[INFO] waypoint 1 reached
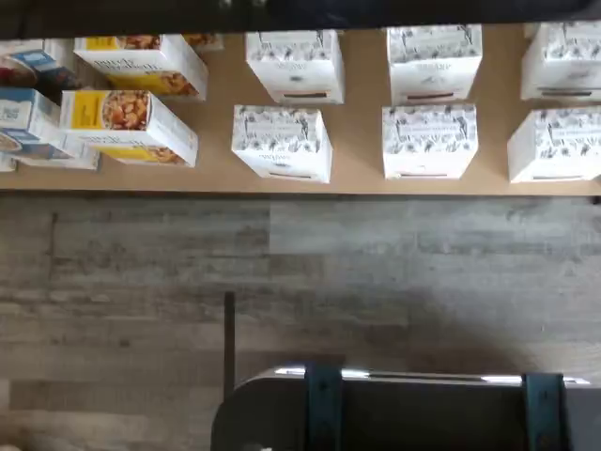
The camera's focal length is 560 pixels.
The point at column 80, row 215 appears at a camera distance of 109 cm.
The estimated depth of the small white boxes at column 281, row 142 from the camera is 78 cm.
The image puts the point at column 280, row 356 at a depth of 100 cm.
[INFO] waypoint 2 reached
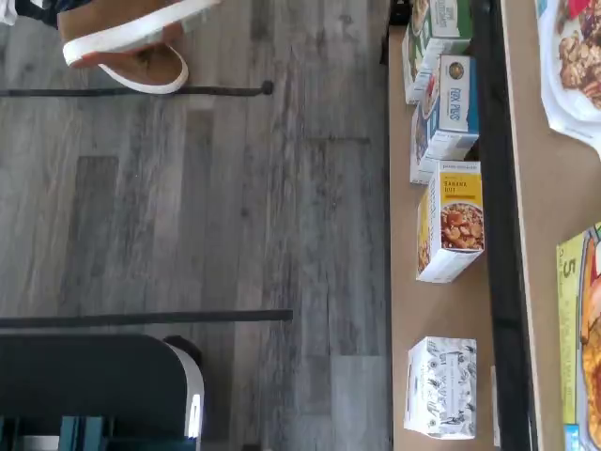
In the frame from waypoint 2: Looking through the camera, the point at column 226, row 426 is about 97 cm away.
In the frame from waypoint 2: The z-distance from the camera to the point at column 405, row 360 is 91 cm.
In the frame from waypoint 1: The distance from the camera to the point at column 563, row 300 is 94 cm.
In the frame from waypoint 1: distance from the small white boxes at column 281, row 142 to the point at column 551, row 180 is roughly 43 cm
